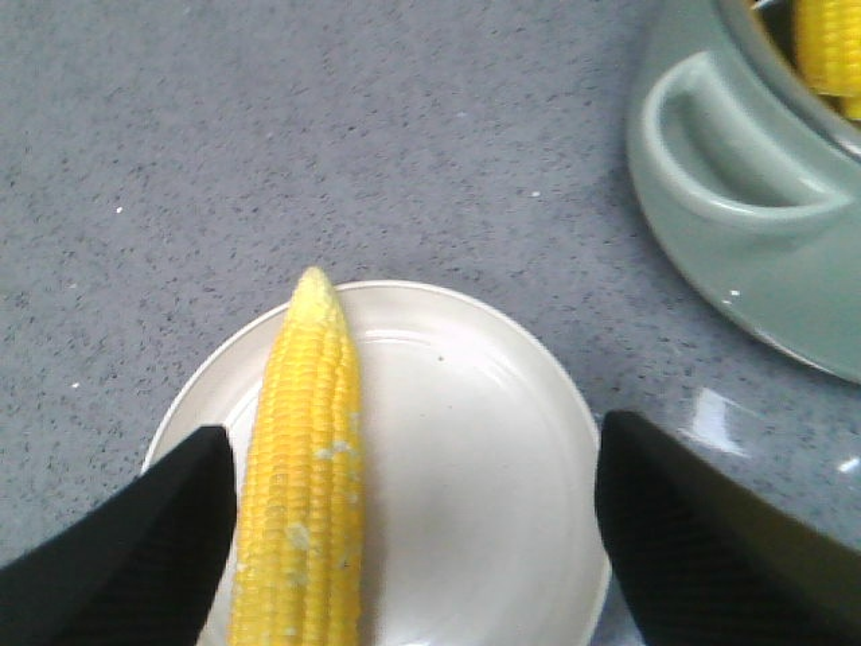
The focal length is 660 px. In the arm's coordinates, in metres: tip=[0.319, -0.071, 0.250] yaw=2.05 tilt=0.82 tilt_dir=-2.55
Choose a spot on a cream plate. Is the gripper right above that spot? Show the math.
Cream plate: pixel (486, 555)
Spot straight below the gripper: (458, 536)
Error right in the picture ~ 0.011 m
Error up in the picture ~ -0.007 m
Picture right, in the arm's axes = (cos(yaw), sin(yaw)) = (cos(2.05), sin(2.05)) = (-0.461, 0.887)
Picture up, in the arm's axes = (-sin(yaw), cos(yaw)) = (-0.887, -0.461)
Move = error right * picture right + error up * picture up = 0.011 * (-0.461, 0.887) + (-0.007) * (-0.887, -0.461) = (0.001, 0.013) m
Goal = tip + move = (0.319, -0.071) + (0.001, 0.013) = (0.320, -0.058) m
Distance to move = sqrt(0.001**2 + 0.013**2) = 0.013 m
Lined up (within 0.02 m)? 0.013 < 0.02, so yes
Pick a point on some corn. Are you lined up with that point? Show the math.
Corn: pixel (300, 510)
Spot straight below the gripper: (458, 536)
Error right in the picture ~ -0.055 m
Error up in the picture ~ 0.006 m
Picture right, in the arm's axes = (cos(yaw), sin(yaw)) = (cos(2.05), sin(2.05)) = (-0.461, 0.887)
Picture up, in the arm's axes = (-sin(yaw), cos(yaw)) = (-0.887, -0.461)
Move = error right * picture right + error up * picture up = -0.055 * (-0.461, 0.887) + 0.006 * (-0.887, -0.461) = (0.020, -0.052) m
Goal = tip + move = (0.319, -0.071) + (0.020, -0.052) = (0.339, -0.123) m
Distance to move = sqrt(0.020**2 + (-0.052)**2) = 0.056 m
Lined up (within 0.02 m)? 0.056 >= 0.02, so no
